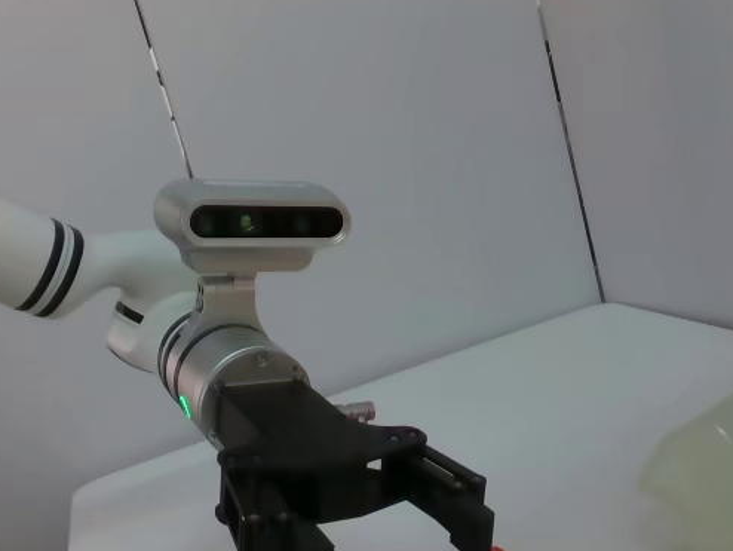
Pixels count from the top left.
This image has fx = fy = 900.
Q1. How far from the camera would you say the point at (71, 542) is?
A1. Relative to the camera, the point at (71, 542) sits at a depth of 739 millimeters.

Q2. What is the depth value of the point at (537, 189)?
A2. Seen from the camera, the point at (537, 189) lies at a depth of 1006 millimeters.

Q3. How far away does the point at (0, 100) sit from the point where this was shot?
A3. The point at (0, 100) appears at a camera distance of 835 millimeters.

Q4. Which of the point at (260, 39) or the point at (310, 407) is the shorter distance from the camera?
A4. Of the point at (260, 39) and the point at (310, 407), the lower depth value goes to the point at (310, 407).

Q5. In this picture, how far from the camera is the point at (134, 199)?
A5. From the viewpoint of this photo, the point at (134, 199) is 880 millimeters away.

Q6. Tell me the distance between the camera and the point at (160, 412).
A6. Relative to the camera, the point at (160, 412) sits at a depth of 908 millimeters.

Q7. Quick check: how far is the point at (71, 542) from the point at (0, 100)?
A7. The vector from the point at (71, 542) to the point at (0, 100) has a length of 401 millimeters.

